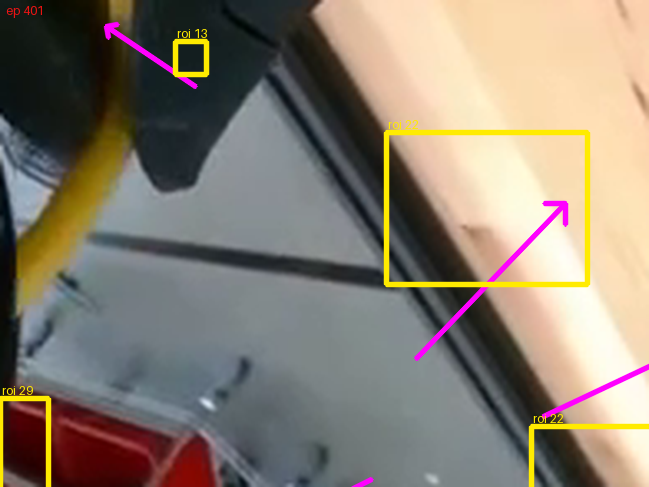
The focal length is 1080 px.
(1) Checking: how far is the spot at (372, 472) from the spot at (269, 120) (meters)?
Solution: The straight-line distance between the spot at (372, 472) and the spot at (269, 120) is 1.456m.
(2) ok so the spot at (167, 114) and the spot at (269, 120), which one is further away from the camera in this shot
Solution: Depth comparison of the spot at (167, 114) and the spot at (269, 120): the farther is the spot at (269, 120).
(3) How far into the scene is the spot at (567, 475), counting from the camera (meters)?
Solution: The estimated depth of the spot at (567, 475) from the camera is 0.485m.
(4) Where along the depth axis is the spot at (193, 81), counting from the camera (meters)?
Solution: Looking through the camera, the spot at (193, 81) is about 0.083m away.
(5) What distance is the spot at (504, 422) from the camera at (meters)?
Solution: From the viewpoint of this photo, the spot at (504, 422) is 0.466m away.
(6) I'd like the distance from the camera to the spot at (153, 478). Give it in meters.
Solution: Along the camera's viewing axis, the spot at (153, 478) is 2.935m out.
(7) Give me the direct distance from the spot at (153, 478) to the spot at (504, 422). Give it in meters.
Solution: The distance from the spot at (153, 478) to the spot at (504, 422) is 2.597m.
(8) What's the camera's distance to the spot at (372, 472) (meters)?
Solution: Relative to the camera, the spot at (372, 472) sits at a depth of 3.106m.
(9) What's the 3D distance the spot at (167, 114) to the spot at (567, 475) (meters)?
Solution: Taking depth into account, the spot at (167, 114) and the spot at (567, 475) are 0.429m apart.
